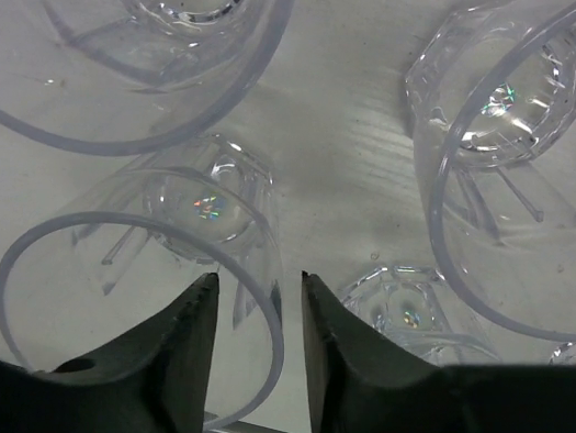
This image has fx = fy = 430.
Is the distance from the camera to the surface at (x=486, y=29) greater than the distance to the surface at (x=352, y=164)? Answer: No.
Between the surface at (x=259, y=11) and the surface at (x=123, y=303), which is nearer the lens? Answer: The surface at (x=259, y=11).
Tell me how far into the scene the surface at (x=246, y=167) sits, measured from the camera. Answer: 18.6 cm.
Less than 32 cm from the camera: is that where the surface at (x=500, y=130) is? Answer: Yes.
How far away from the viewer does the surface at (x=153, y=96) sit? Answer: 17.4 cm.
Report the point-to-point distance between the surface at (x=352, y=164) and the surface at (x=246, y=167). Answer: 4.5 cm.
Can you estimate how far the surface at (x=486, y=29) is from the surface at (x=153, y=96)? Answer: 12.8 cm.
